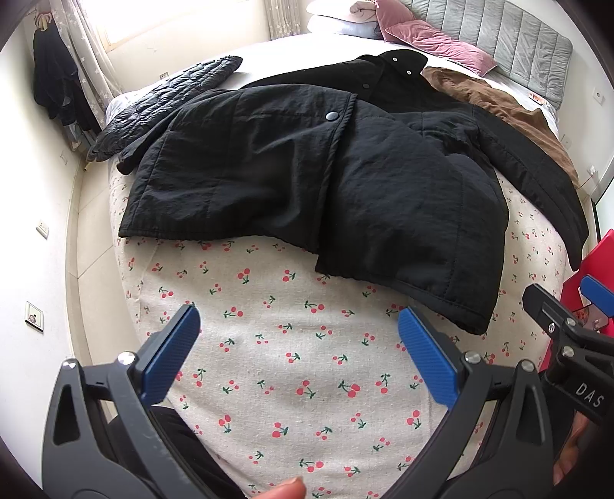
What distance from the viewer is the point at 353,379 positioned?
15.5cm

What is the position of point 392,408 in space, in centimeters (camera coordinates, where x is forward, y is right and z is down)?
(13.6, 7.3, 12.7)

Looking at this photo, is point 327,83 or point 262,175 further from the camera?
point 327,83

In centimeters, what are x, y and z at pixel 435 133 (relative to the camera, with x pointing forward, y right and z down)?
(31.9, 23.4, -18.2)

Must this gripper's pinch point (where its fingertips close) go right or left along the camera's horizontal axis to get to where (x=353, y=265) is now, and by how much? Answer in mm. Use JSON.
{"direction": "right", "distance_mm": 46}

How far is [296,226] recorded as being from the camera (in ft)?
0.69

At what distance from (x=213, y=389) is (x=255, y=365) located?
41mm

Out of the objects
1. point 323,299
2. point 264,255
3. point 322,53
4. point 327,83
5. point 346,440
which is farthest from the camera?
point 322,53

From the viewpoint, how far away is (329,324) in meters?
0.18

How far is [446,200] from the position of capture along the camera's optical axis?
140 millimetres

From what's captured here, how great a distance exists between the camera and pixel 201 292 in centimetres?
21.0

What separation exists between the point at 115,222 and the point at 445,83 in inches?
33.07

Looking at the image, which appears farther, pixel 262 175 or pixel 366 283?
pixel 262 175

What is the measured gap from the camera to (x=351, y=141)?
201 millimetres

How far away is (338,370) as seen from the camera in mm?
161

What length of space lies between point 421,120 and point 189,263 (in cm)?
43.5

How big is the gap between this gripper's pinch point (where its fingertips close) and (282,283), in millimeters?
81

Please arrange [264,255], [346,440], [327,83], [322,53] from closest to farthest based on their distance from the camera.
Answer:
1. [346,440]
2. [264,255]
3. [327,83]
4. [322,53]

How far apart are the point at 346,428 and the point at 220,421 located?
0.10 m

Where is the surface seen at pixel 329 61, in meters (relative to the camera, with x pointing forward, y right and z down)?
(0.669, 0.117, -0.654)

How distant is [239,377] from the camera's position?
6.32 inches

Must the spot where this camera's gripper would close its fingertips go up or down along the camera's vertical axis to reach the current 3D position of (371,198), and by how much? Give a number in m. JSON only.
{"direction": "up", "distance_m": 0.067}

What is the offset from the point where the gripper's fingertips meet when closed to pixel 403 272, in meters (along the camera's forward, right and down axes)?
(0.016, 0.072, -0.014)

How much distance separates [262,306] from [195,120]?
236 millimetres

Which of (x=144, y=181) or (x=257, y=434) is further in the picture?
(x=144, y=181)

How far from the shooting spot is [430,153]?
0.16m
